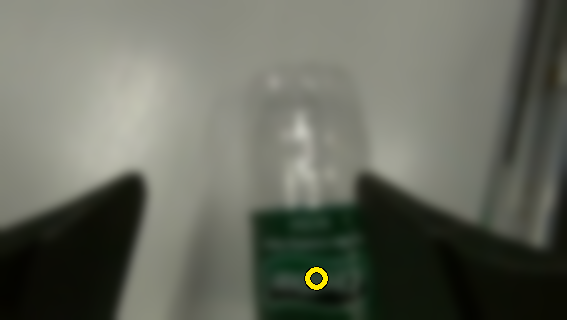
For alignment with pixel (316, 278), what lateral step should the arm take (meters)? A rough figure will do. 0.03 metres right
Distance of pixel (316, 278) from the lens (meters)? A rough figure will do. 0.16 metres
